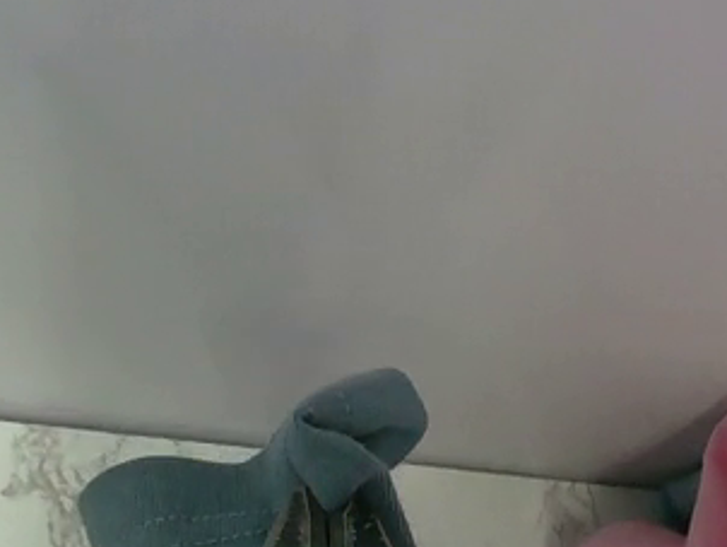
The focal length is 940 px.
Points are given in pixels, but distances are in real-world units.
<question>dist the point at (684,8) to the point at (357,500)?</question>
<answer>about 84 mm</answer>
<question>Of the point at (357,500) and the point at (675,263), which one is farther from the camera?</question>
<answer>the point at (675,263)</answer>
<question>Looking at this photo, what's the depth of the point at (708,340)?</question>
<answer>about 220 mm</answer>
